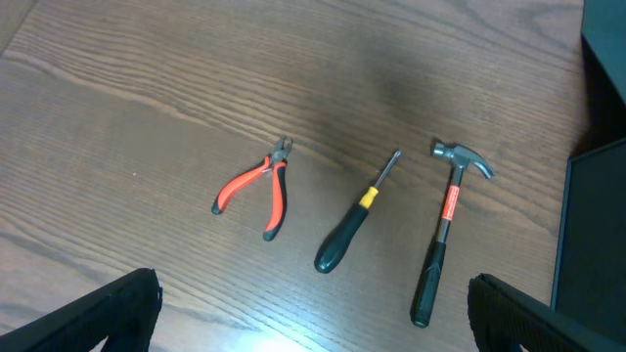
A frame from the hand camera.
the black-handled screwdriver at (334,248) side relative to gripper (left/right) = right
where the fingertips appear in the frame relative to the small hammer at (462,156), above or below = below
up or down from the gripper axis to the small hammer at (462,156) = down
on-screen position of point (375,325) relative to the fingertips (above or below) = below
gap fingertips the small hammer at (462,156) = 11 inches
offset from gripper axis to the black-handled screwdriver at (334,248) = 1 inch right and 5 inches down
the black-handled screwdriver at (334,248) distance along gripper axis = 7 inches
